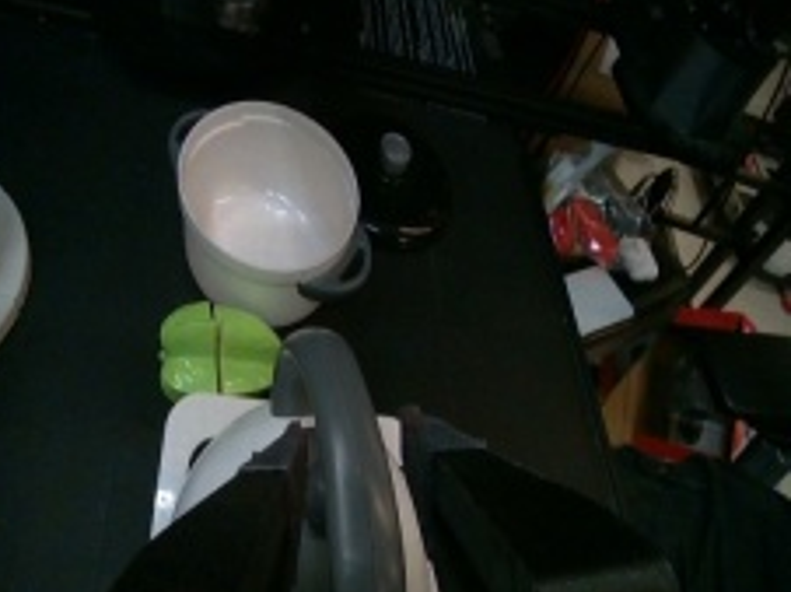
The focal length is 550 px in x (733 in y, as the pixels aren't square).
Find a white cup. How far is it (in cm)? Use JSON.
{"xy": [260, 201], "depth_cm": 42.8}
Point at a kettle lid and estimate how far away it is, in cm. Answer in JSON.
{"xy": [404, 162], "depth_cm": 46.2}
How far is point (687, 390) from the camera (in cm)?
126.4
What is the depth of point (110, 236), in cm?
38.4
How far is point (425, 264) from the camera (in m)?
0.452
